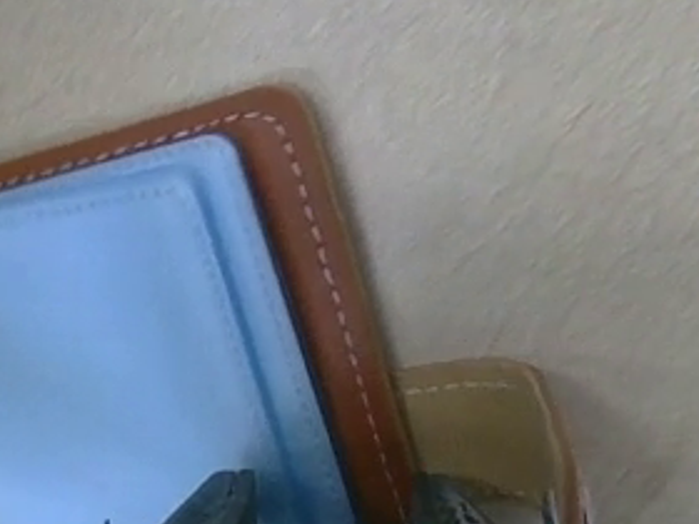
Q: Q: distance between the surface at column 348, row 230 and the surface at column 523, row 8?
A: Around 1.4 inches
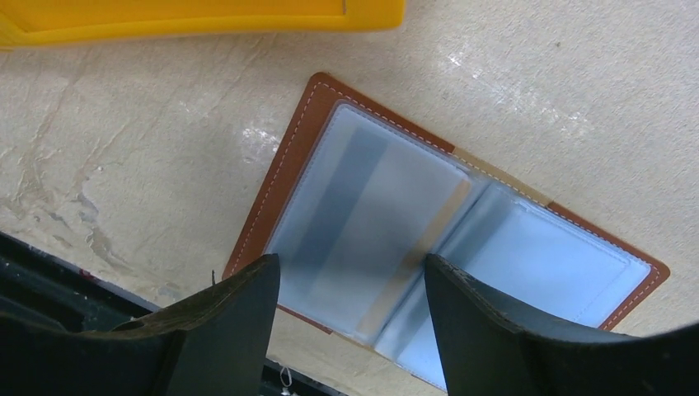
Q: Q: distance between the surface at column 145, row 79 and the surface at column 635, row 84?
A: Around 7.0 inches
